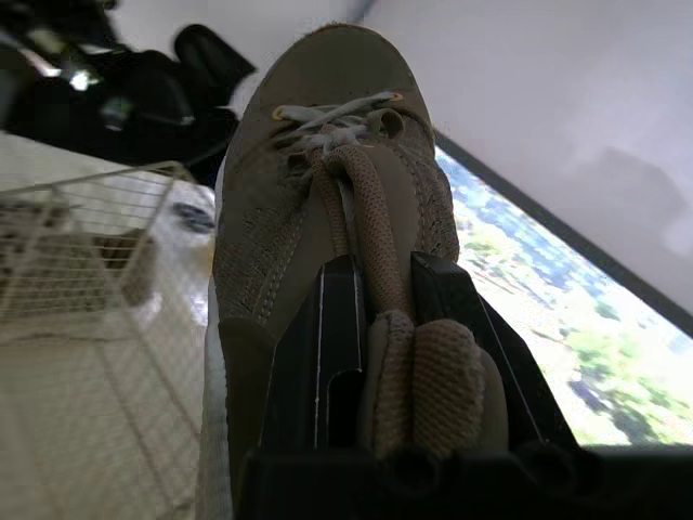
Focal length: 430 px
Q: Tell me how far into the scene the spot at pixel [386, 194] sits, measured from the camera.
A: 9.7cm
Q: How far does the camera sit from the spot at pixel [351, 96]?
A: 15.5cm
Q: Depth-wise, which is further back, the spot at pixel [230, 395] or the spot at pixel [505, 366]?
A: the spot at pixel [230, 395]
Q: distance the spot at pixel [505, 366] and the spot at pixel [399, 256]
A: 3.3cm
